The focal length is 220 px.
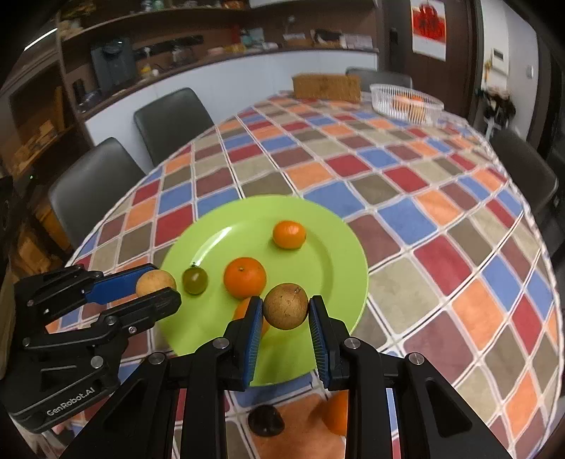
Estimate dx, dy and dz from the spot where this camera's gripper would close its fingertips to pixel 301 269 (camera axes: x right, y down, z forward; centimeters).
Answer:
(1.5, -1.0, 9.2)

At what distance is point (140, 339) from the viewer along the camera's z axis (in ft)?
0.61

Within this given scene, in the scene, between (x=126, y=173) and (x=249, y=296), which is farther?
(x=126, y=173)

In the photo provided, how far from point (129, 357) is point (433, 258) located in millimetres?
366

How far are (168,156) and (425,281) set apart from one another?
1.02m

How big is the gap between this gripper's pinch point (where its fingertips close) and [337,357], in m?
0.06

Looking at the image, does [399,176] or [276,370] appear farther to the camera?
[399,176]

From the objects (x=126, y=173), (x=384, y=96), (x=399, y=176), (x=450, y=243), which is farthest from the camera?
(x=126, y=173)

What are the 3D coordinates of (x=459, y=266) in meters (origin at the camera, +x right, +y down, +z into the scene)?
(0.210, 0.028, 0.201)

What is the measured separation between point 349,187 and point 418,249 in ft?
0.45

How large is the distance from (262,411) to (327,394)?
0.179 feet

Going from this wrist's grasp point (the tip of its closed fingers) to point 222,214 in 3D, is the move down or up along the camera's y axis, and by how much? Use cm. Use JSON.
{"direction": "up", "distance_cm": 7.3}

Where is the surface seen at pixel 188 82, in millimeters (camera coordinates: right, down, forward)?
(-530, -873, 856)

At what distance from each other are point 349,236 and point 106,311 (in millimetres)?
221

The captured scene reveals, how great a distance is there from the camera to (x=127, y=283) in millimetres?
123

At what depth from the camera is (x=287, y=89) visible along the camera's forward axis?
156.6 cm

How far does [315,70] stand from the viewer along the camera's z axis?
1352 mm

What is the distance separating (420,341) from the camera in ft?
0.52

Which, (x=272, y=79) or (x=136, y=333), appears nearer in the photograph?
(x=136, y=333)

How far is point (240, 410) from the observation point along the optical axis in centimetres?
14.1

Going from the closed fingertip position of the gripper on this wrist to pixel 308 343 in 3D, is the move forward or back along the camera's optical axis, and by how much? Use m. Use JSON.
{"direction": "forward", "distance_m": 0.033}

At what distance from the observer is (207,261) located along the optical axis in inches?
9.41

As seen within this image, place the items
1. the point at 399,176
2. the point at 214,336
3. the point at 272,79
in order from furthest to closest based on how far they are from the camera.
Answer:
the point at 272,79 → the point at 399,176 → the point at 214,336

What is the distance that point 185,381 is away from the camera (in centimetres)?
6.1

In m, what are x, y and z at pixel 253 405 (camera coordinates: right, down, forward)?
(-0.027, 0.135, 0.144)

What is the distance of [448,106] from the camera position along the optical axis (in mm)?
1349

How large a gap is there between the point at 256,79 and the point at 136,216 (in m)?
1.57
